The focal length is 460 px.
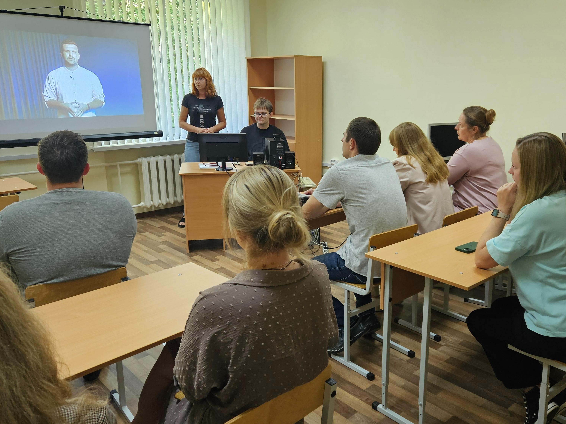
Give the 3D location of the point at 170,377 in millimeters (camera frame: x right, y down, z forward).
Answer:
(-383, 566, 1555)

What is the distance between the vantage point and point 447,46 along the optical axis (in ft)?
14.7

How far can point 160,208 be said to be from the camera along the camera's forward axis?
602cm

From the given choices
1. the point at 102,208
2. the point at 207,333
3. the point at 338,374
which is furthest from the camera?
the point at 338,374

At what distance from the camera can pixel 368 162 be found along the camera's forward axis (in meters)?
2.51

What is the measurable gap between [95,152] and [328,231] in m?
2.84

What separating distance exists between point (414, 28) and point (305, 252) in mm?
2593

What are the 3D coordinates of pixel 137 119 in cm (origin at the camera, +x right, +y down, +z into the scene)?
(-171, -109, 537)

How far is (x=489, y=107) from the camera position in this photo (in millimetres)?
4285

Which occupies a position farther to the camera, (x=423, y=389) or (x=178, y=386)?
(x=423, y=389)

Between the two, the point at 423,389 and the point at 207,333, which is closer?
the point at 207,333

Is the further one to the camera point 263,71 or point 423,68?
point 263,71

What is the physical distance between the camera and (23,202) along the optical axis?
1815 millimetres

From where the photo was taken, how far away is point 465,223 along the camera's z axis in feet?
8.81

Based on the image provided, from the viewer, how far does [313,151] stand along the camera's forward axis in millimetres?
5979

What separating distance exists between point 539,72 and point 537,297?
291 cm

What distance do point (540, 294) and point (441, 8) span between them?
12.0 feet

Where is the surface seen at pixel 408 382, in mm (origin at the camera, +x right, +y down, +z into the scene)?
(657, 891, 2376)

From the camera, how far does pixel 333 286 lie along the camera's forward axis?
337 centimetres

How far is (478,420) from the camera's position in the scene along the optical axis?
6.79ft

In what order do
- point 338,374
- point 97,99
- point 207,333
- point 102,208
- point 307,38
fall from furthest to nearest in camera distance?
point 307,38 > point 97,99 > point 338,374 > point 102,208 > point 207,333

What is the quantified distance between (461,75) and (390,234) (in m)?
2.78

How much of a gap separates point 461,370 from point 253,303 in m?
1.83
